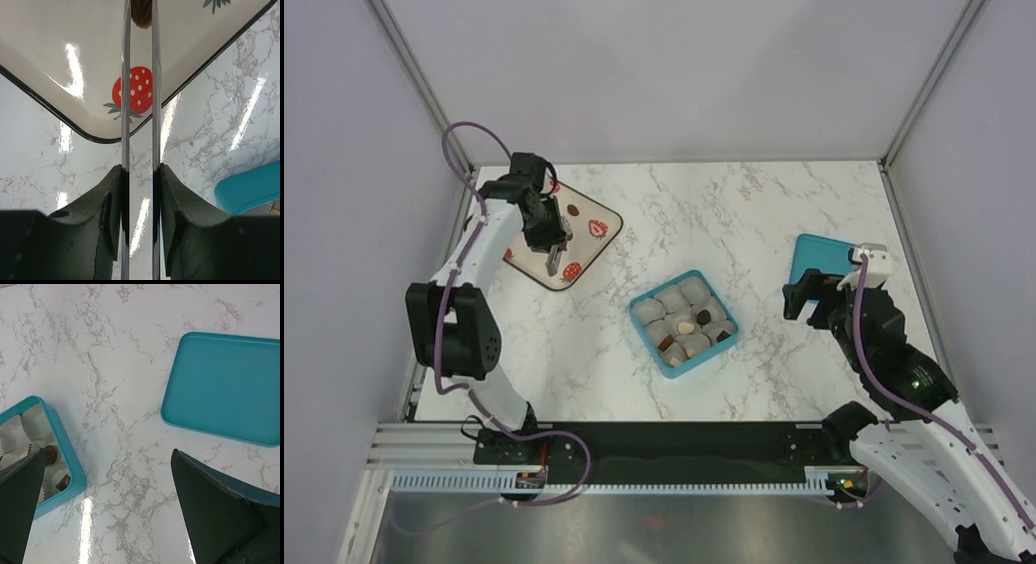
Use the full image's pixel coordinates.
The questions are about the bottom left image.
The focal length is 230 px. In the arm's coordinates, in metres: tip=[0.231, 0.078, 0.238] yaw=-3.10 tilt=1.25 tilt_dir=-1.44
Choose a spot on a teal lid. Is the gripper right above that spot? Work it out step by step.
Teal lid: pixel (230, 386)
Spot straight below the gripper: (146, 488)
Gap right in the image ≈ 0.150 m
Gap up in the image ≈ 0.159 m
Image right, in the arm's axes = (cos(yaw), sin(yaw)) = (cos(-3.10), sin(-3.10)) = (-0.999, -0.042)
Image up, in the arm's axes = (-sin(yaw), cos(yaw)) = (0.042, -0.999)
Move = gap right · image right + gap up · image up = 0.150 · (-0.999, -0.042) + 0.159 · (0.042, -0.999) = (-0.143, -0.165) m
New position = tip + move = (0.231, 0.078) + (-0.143, -0.165) = (0.088, -0.087) m
Length of the move = √((-0.143)² + (-0.165)²) = 0.218 m
Lined up (within 0.02 m)? 0.218 ≥ 0.02, so no
